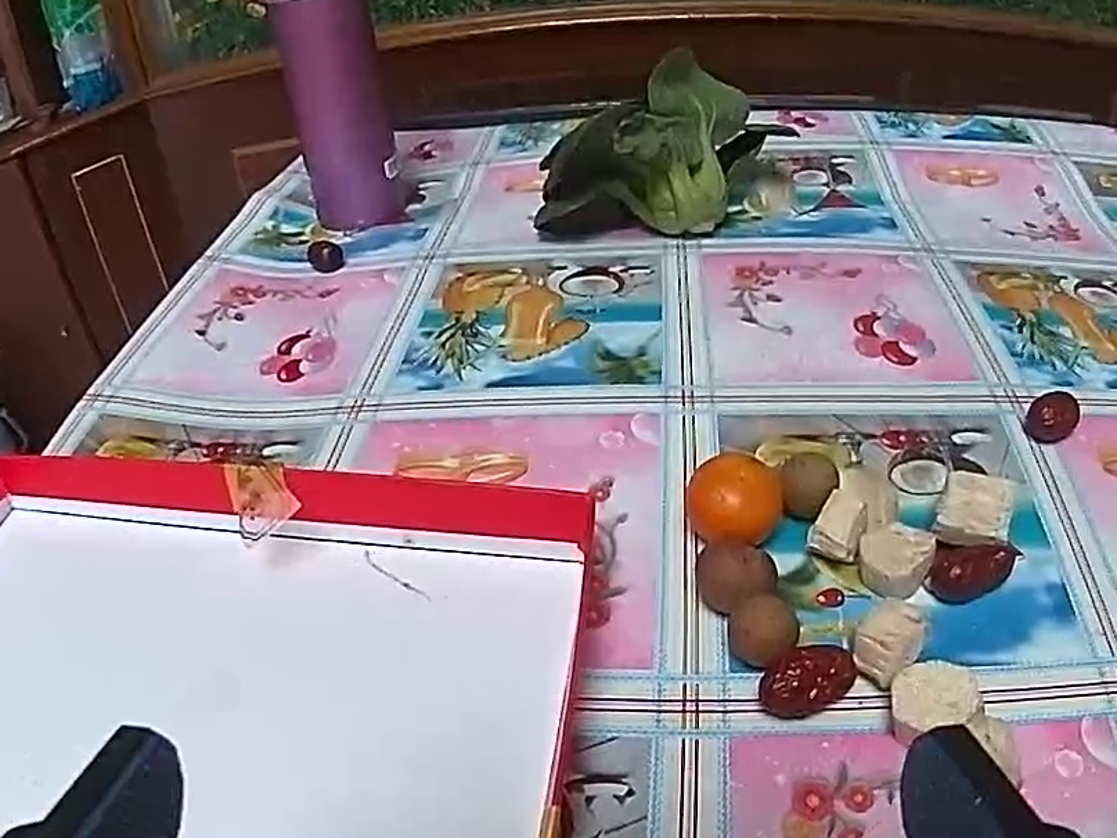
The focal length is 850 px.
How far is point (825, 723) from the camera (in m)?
0.231
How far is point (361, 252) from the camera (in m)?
0.505
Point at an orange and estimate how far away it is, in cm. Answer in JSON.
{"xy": [737, 502], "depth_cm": 27.3}
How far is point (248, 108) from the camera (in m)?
1.262
